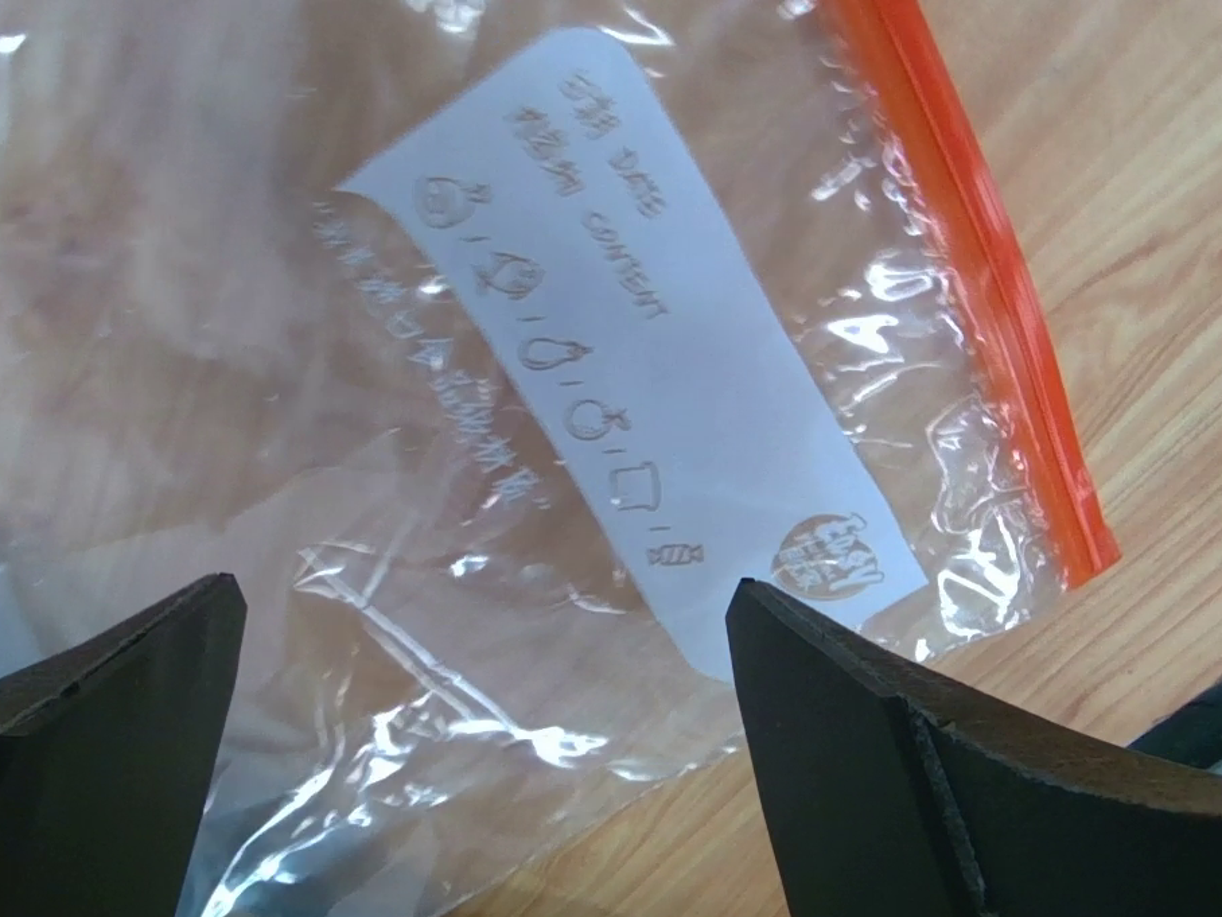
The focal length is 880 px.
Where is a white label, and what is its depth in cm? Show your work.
Pixel: (547, 193)
Edges: (552, 441), (761, 291)
Size in pixels = √((761 - 552)² + (441 - 291)²) = 257 px
True size ≈ 5.2 cm
Distance = focal length · true size / size in pixels = 880 · 5.2 / 257 = 17.8 cm
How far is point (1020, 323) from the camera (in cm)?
16.4
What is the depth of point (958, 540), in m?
0.188
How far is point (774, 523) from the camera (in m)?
0.192
